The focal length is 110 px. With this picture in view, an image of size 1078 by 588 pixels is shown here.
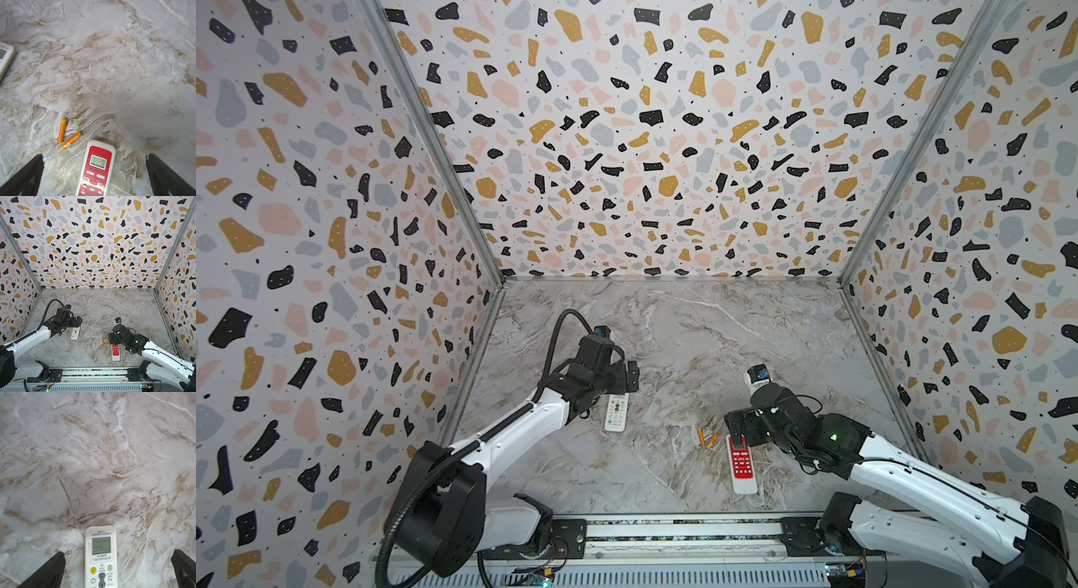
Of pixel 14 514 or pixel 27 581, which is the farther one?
pixel 14 514

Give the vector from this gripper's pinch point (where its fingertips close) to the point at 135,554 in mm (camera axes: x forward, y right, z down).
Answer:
(102, 54, 59)

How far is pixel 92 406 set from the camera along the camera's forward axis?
268 millimetres

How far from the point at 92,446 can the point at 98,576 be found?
0.220 m

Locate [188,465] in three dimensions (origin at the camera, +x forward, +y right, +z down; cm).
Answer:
(25.2, 23.6, -6.2)

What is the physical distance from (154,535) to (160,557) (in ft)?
0.128

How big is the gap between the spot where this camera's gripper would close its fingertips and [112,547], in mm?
92

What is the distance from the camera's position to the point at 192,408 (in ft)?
1.007

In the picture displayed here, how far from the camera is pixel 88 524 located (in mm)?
202

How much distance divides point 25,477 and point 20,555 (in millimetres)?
117

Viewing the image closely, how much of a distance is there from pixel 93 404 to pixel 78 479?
177 millimetres

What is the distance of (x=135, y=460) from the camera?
0.793 feet

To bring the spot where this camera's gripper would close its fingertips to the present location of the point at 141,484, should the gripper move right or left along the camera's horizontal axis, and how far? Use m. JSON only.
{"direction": "right", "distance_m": 0.080}

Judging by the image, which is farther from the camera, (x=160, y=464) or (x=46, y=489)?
(x=160, y=464)

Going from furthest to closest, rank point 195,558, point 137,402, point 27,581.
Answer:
point 137,402 > point 195,558 > point 27,581

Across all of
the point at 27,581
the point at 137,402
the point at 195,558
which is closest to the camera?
the point at 27,581

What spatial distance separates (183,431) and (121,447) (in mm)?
202

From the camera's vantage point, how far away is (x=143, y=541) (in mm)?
198

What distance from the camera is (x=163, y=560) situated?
191 millimetres

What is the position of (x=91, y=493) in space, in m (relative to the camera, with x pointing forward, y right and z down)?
(0.216, -0.011, 0.007)

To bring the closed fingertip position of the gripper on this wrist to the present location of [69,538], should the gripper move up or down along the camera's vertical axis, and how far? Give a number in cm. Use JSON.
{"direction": "down", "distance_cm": 2.2}

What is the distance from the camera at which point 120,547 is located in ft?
0.639

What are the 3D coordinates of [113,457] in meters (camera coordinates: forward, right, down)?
(0.239, 0.036, -0.064)

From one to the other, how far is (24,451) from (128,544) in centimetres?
24.8

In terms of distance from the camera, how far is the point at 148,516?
0.694 ft

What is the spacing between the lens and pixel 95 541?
176 millimetres

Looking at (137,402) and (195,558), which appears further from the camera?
(137,402)
